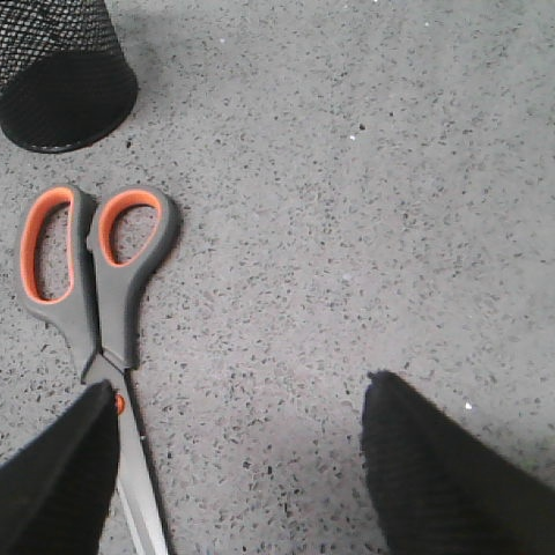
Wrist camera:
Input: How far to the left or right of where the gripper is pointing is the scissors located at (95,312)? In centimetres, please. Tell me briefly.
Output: About 6.5 cm to the left.
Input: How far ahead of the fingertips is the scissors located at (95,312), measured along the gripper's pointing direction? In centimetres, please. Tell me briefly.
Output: 13.1 cm in the pointing direction.
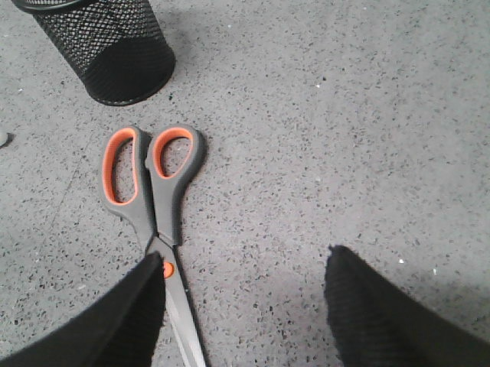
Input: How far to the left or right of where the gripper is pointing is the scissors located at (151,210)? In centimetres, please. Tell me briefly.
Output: About 6.3 cm to the left.
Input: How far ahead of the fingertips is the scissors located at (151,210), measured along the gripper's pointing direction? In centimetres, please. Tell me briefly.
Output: 13.0 cm in the pointing direction.
